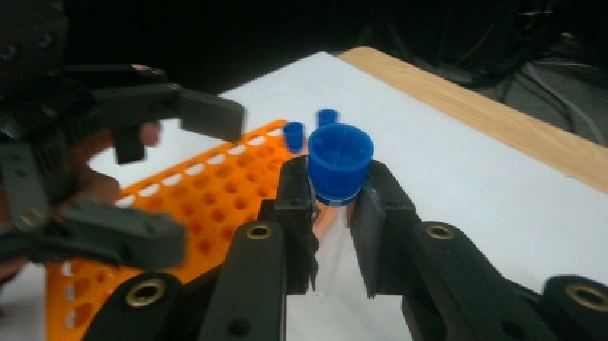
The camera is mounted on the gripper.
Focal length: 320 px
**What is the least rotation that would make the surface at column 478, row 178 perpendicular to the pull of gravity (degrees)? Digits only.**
0

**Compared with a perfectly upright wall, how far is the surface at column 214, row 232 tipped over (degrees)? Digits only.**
90

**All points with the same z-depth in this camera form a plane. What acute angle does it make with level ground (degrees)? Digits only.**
45

